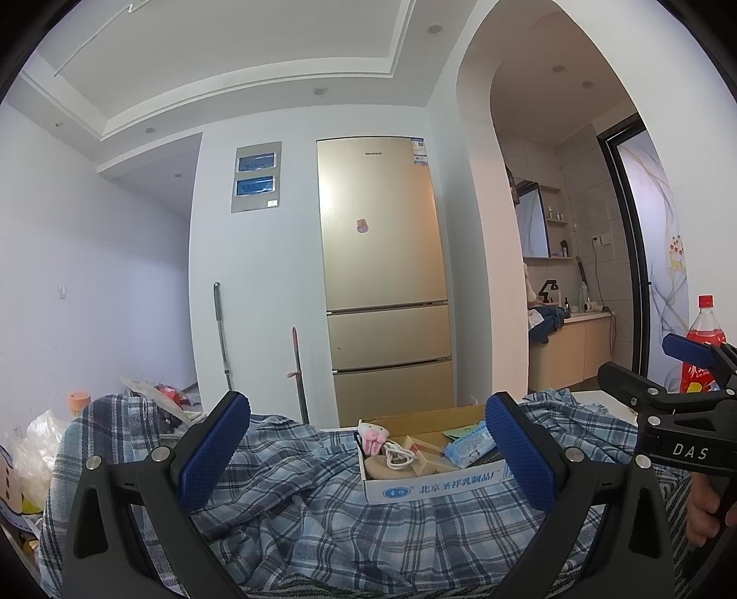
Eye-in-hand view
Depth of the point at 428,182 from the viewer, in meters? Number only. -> 1.19
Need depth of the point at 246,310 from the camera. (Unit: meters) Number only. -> 1.60
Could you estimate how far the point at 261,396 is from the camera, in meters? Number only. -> 1.61
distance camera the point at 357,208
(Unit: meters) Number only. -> 1.16
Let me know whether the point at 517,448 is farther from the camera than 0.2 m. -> no
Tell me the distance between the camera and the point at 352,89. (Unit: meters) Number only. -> 1.51
